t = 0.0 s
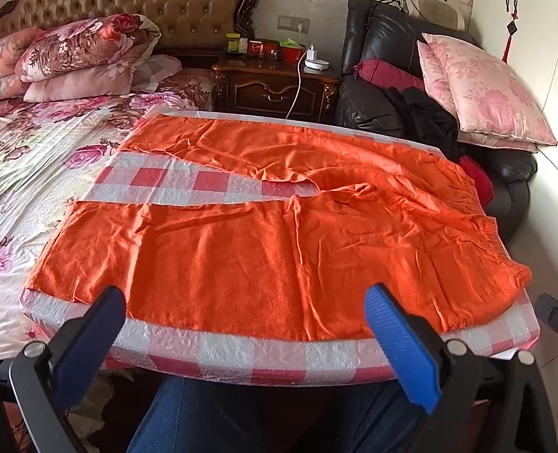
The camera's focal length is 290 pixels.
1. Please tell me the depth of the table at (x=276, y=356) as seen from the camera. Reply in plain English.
I'd say 29.3cm.
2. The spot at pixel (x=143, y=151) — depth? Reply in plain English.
It's roughly 52.4cm from the lens.
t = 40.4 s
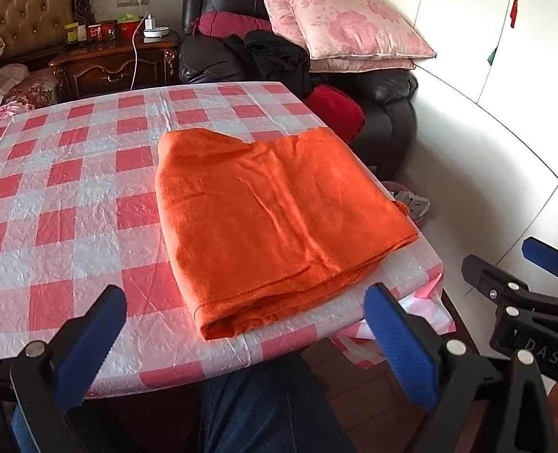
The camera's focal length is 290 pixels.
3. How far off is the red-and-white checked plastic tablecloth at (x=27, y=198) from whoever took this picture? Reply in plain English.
Close to 29.6cm.
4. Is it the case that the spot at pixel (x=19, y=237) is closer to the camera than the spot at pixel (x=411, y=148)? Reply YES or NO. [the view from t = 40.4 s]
YES.
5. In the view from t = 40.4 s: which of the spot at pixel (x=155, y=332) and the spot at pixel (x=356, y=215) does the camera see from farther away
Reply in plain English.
The spot at pixel (x=356, y=215) lies farther out.
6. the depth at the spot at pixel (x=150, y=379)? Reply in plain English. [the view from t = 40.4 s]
It's 21.4cm away.
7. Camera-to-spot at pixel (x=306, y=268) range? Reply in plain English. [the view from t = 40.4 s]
Roughly 27.5cm.
